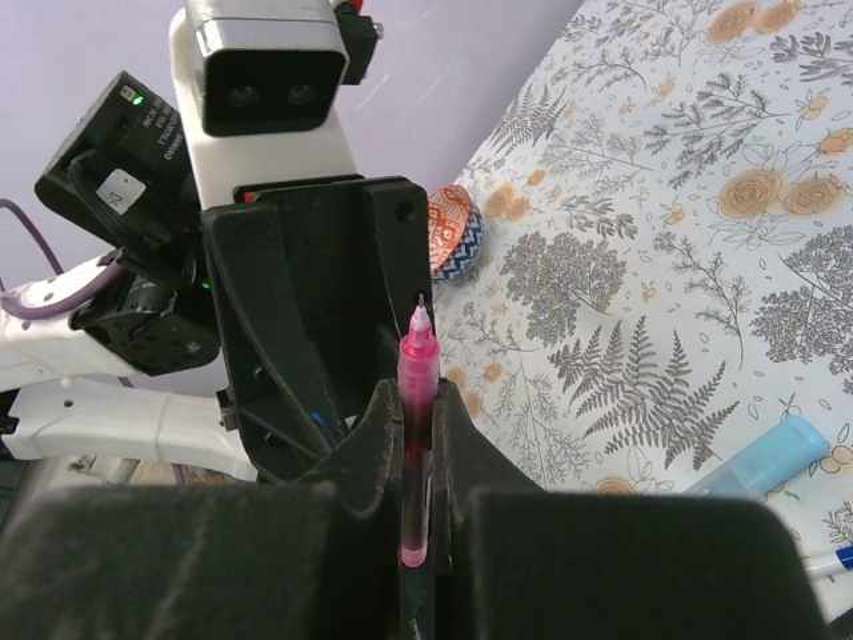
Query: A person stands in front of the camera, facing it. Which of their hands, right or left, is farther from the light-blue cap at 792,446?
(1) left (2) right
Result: 2
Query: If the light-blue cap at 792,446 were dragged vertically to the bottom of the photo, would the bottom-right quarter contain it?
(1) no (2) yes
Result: 2
